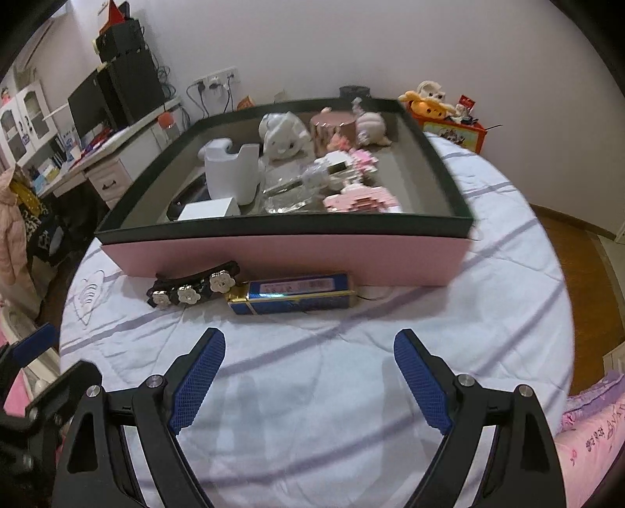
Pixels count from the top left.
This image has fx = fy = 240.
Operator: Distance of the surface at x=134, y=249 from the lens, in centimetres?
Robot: 14.9
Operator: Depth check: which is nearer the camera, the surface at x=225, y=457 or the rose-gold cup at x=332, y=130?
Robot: surface at x=225, y=457
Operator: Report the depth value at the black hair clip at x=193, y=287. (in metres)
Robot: 0.145
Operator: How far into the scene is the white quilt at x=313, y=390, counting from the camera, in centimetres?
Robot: 11.8
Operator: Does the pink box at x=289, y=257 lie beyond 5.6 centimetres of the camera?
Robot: Yes.
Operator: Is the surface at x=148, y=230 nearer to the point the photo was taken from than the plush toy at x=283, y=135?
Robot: Yes.
